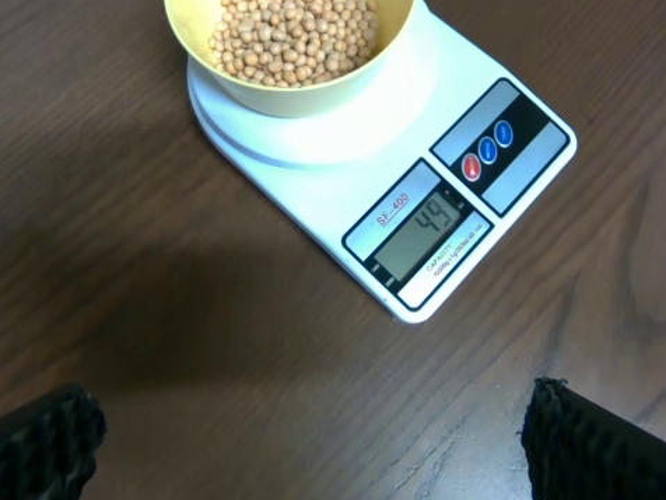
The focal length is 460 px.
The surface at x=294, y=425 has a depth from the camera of 23.3 centimetres.
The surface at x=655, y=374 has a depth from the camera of 24.9 centimetres.
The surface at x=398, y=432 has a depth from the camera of 23.5 centimetres.
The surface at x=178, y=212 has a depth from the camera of 26.3 centimetres.
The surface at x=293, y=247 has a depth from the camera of 25.9 centimetres.
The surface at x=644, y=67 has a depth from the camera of 30.3 centimetres.
